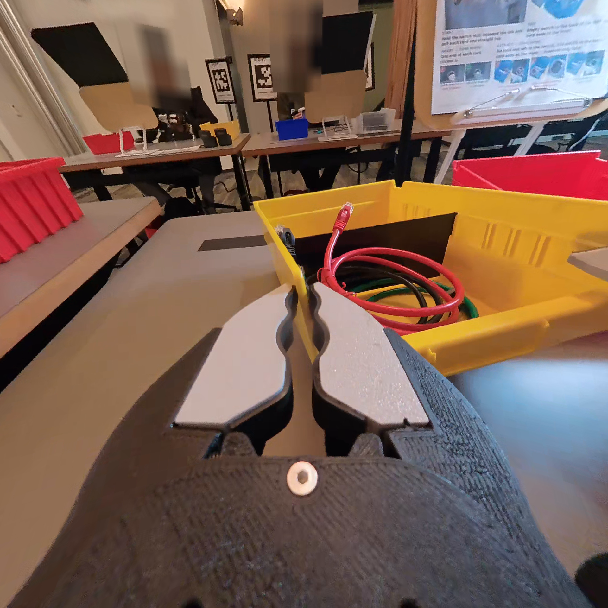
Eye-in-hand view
(1) Give me the depth of point (603, 514).
Solution: 0.5 feet
(2) If I'm looking through this camera, how far away is point (320, 140)?
Options: 37.9 feet | 9.7 feet | 19.2 feet | 4.9 feet
Solution: 4.9 feet
(3) How much distance separates the camera from point (55, 103)?
Options: 54.4 feet | 117.3 feet | 25.3 feet | 11.7 feet
Solution: 11.7 feet
